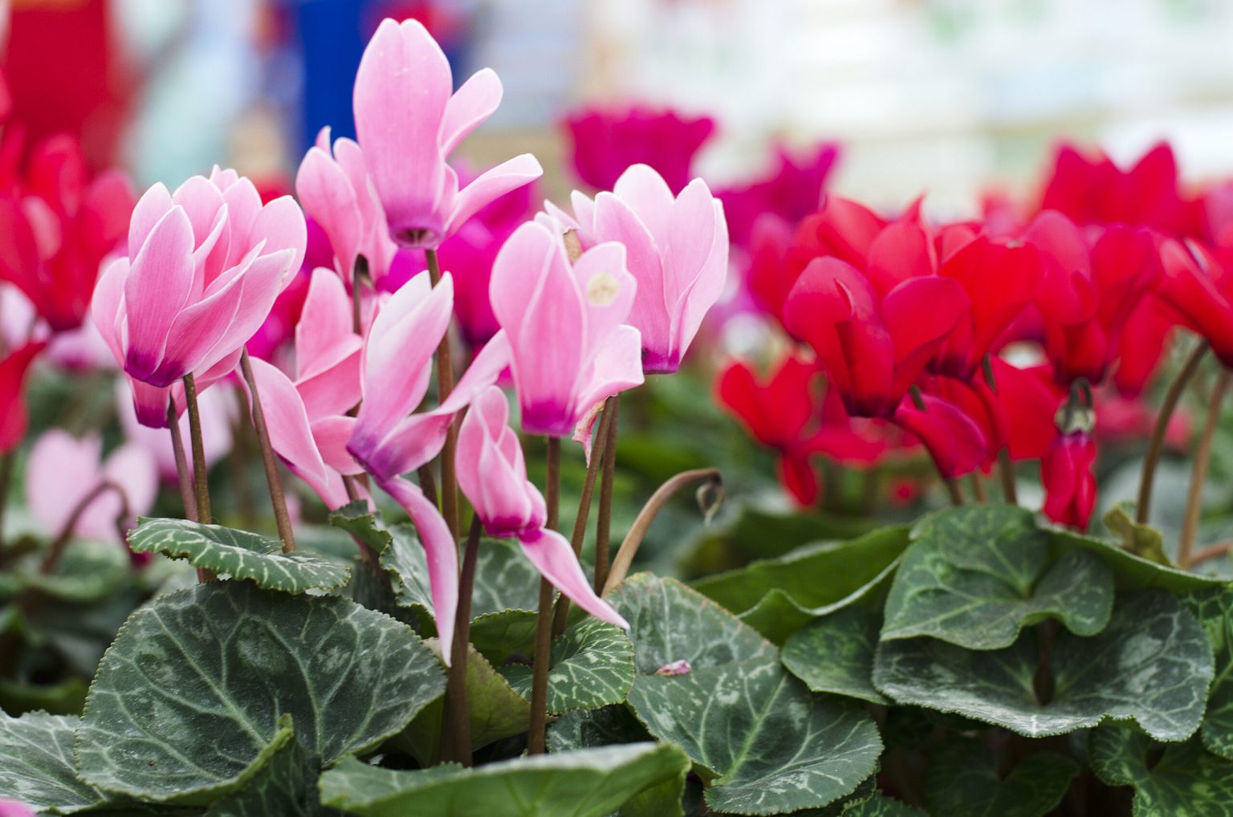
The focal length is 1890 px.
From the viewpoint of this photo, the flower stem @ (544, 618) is 32.0 centimetres away.
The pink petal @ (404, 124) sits 31.5 centimetres from the camera.
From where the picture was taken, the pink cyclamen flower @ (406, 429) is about 30.6 centimetres away.
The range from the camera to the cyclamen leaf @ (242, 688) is 33.0 centimetres.
